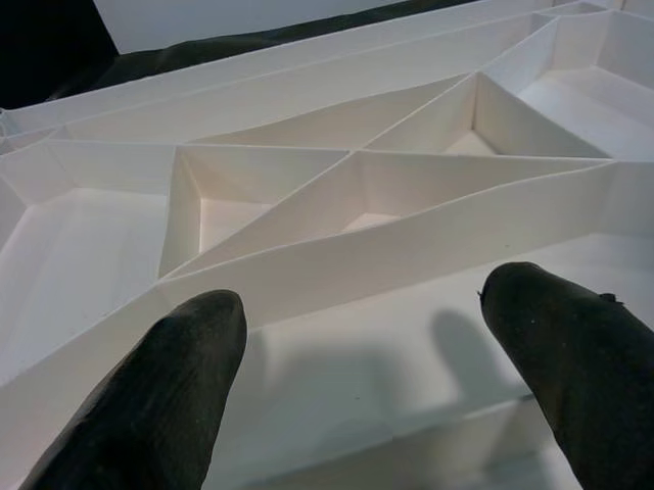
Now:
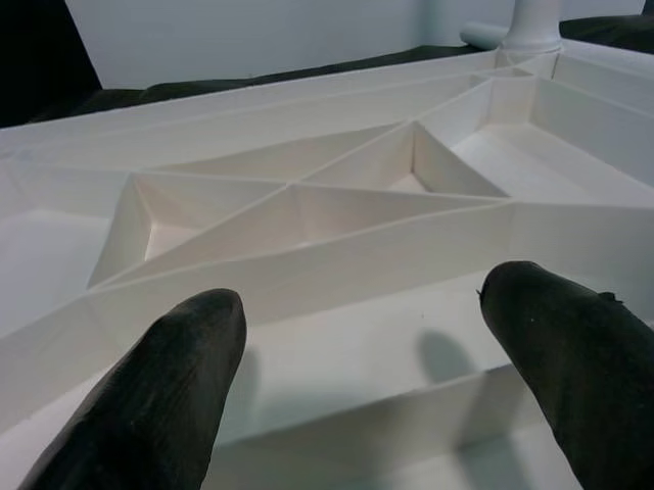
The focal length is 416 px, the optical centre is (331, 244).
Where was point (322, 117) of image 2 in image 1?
[370, 74]
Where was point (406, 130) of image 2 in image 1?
[469, 83]
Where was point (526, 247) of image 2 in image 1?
[624, 212]
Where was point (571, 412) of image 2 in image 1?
on the gripper
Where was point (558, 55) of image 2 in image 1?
out of view
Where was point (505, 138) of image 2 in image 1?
[572, 85]
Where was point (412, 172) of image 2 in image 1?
[473, 129]
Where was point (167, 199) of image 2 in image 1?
[218, 173]
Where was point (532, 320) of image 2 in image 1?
on the gripper
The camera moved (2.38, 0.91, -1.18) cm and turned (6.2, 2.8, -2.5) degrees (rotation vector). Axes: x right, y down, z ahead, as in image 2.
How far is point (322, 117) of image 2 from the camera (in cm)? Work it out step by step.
Same point in image 1: (370, 74)
Lens distortion: small
Corrected for the turn = (370, 74) rotated by (-6.2, -2.8, 2.5) degrees = (355, 126)
Disparity in x = 355 - 322 = 33 px
Pixels from centre = 355 - 331 = 24 px
Depth = (focal length * move right - pixels from centre * move ahead) / disparity = (416 * 2.38 - 24 * (-1.18)) / 33 = (990.08 - (-28.32)) / 33 = 1018.4 / 33 = 30.9 cm
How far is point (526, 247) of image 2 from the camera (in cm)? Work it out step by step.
Same point in image 1: (624, 212)
Lens distortion: small
Corrected for the turn = (624, 212) rotated by (-6.2, -2.8, 2.5) degrees = (594, 269)
Disparity in x = 594 - 526 = 68 px
Pixels from centre = 594 - 331 = 263 px
Depth = (focal length * move right - pixels from centre * move ahead) / disparity = (416 * 2.38 - 263 * (-1.18)) / 68 = (990.08 - (-310.34)) / 68 = 1300.42 / 68 = 19.1 cm
